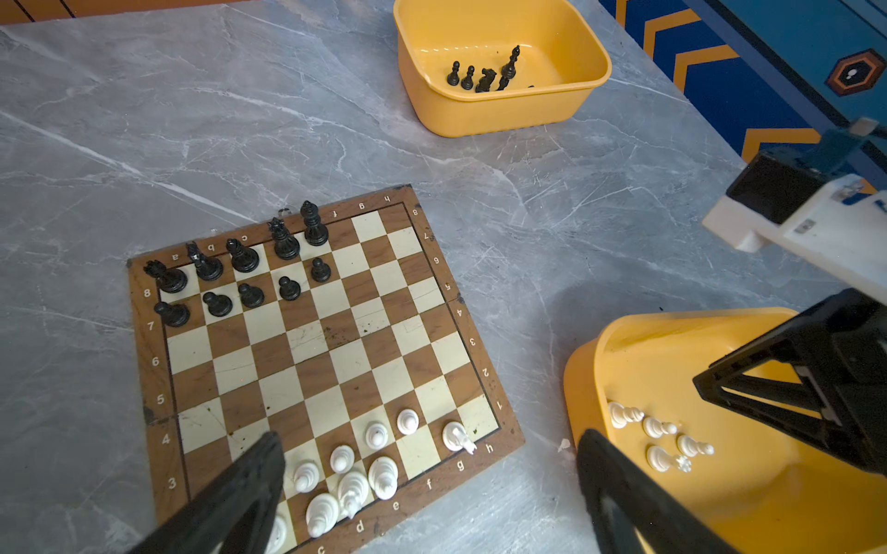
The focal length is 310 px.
Which direction, left or right, aligns the end effector with the board near column 336, row 345?

Left.

In the direction the gripper is pointing, how far off is the board near column 336, row 345?

About 13.3cm.

